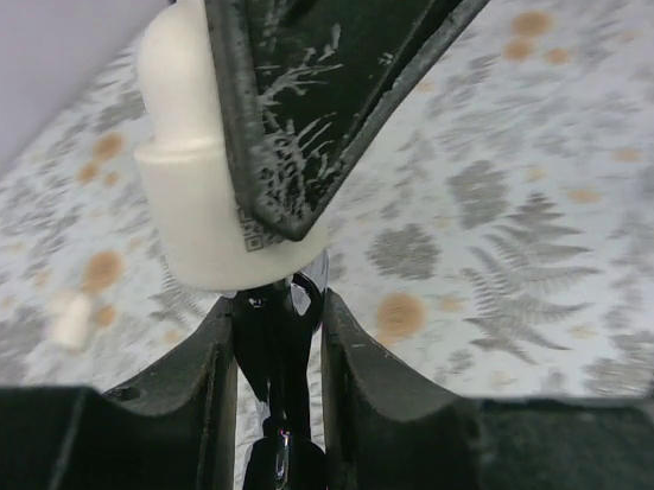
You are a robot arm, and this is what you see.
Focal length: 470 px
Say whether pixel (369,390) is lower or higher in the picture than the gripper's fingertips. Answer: lower
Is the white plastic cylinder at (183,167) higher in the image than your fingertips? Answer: yes
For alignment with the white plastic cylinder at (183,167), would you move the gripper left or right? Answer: left
